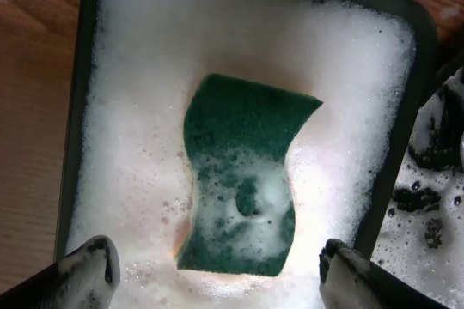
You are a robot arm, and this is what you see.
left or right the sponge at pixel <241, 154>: Right
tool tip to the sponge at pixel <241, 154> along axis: 0.07 m
